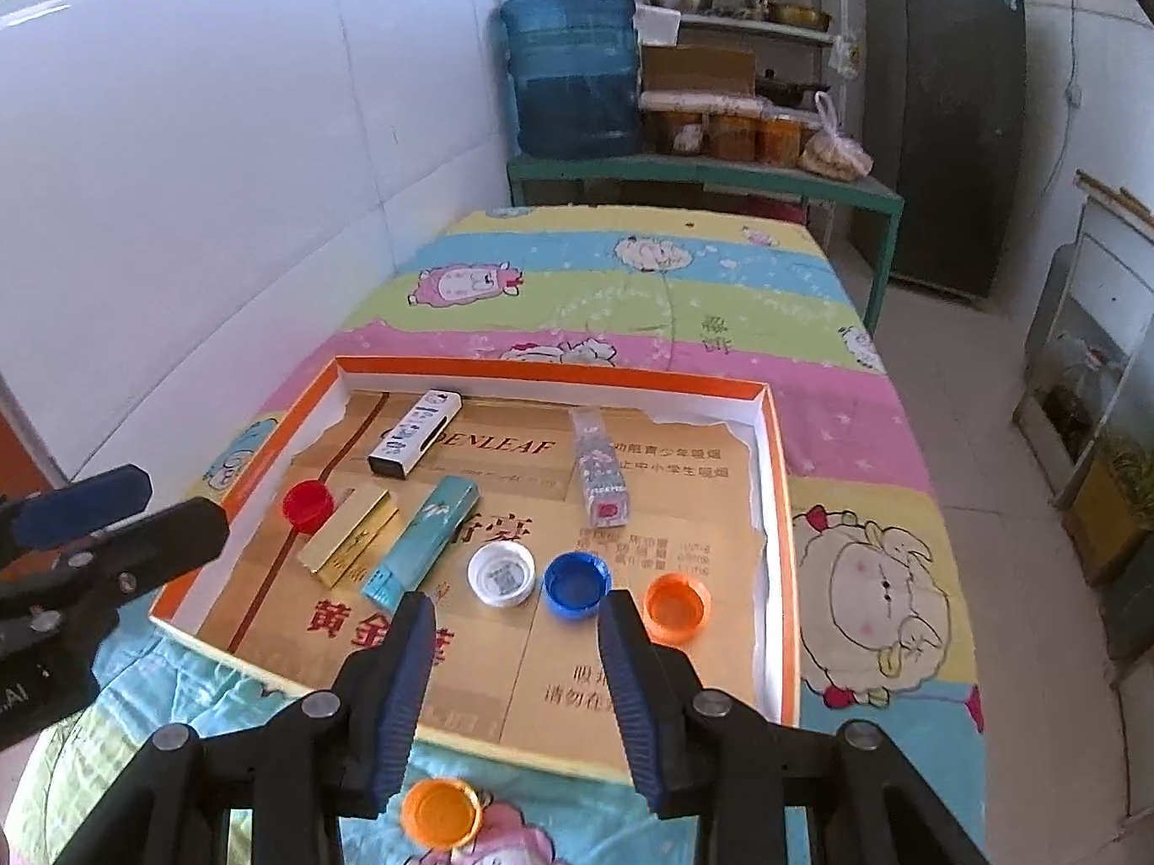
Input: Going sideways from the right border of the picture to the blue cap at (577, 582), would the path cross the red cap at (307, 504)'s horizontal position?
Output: no
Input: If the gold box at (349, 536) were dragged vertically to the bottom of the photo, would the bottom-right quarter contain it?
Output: no
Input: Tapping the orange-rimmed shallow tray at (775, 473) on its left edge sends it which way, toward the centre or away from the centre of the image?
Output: away from the centre
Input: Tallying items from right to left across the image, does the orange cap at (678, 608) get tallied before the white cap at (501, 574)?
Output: yes
